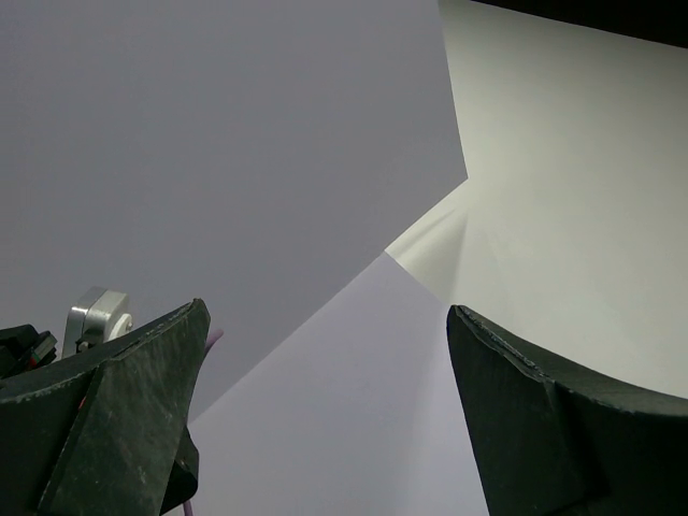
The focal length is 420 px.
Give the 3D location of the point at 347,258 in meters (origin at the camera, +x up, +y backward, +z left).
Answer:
(0.006, -1.129, -0.014)

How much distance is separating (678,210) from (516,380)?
1.338 m

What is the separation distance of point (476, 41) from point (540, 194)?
2.999ft

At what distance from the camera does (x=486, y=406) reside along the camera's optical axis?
108 mm

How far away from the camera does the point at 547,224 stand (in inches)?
46.89

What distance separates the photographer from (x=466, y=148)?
4.725 ft

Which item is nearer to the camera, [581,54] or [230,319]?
[230,319]

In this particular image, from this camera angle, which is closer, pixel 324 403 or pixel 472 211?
pixel 324 403

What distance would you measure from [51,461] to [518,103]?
1689 millimetres

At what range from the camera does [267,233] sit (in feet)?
3.022

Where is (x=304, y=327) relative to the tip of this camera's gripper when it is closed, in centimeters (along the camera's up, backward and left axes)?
(-16.7, -102.4, 9.9)

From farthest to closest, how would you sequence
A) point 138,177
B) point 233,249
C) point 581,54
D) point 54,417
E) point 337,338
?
point 581,54
point 337,338
point 233,249
point 138,177
point 54,417

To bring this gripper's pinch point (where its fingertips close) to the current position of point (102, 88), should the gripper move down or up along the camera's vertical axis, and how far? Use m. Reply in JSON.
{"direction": "up", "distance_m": 0.265}

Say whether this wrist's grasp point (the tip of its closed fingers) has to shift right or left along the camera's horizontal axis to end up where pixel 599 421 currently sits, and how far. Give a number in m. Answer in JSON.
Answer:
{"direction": "right", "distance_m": 0.043}

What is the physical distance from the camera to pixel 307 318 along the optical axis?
1.179 metres

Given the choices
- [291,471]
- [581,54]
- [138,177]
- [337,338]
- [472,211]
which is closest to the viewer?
[138,177]

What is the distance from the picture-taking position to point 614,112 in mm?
1356

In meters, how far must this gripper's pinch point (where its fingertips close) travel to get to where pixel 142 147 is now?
0.645

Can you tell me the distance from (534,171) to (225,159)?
983mm

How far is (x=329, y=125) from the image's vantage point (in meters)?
0.860

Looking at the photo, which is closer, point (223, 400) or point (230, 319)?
point (230, 319)

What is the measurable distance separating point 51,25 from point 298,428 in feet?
2.964

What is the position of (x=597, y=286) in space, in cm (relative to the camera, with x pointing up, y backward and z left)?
(-6.5, -105.1, -64.2)

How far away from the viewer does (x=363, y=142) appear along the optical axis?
0.939 meters

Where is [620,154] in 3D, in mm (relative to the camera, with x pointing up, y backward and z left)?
(322, -1257, -841)

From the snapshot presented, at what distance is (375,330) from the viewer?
3.607 feet

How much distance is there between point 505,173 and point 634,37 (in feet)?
2.614
